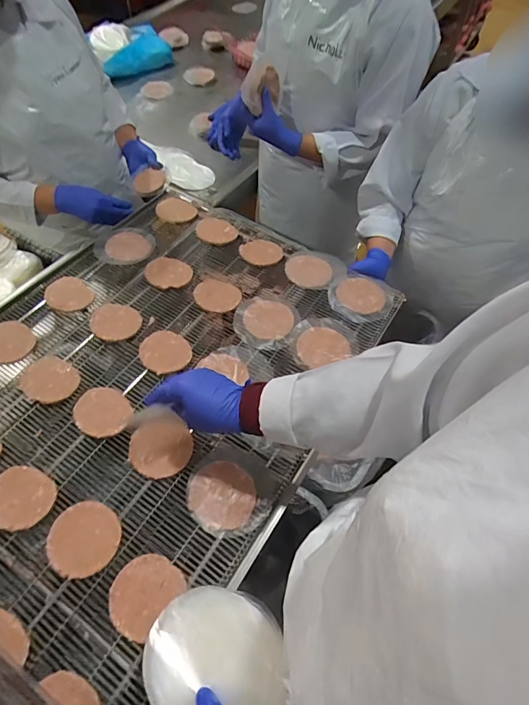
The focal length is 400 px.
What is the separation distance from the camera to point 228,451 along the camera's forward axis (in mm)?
607

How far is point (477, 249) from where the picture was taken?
872mm

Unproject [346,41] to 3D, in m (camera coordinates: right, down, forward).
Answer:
(0.177, -0.672, 0.870)

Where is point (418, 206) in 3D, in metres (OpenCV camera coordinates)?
(0.350, -0.332, 0.918)

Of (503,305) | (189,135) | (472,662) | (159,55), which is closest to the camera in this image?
(472,662)

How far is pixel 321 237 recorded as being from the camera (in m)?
1.329

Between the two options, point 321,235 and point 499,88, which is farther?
point 321,235

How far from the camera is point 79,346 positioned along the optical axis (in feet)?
2.302

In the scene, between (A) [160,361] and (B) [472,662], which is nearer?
(B) [472,662]

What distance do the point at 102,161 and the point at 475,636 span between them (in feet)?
3.928

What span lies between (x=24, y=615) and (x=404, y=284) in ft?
3.018

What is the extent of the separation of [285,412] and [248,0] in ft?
8.844

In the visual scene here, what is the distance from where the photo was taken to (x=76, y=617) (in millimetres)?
494

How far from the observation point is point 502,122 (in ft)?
3.112

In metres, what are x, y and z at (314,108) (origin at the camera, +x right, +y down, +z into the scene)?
(0.119, -0.576, 0.951)

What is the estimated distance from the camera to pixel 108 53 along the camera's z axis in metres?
1.753

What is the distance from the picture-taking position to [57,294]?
75.7cm

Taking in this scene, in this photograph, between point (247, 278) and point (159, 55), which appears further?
point (159, 55)

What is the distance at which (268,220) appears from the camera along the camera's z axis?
1.315 meters

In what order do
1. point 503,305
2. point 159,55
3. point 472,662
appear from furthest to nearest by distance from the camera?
point 159,55, point 503,305, point 472,662

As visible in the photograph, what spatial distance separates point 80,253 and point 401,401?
73.8 cm

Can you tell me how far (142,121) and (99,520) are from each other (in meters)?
1.483

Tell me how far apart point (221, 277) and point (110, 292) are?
215mm
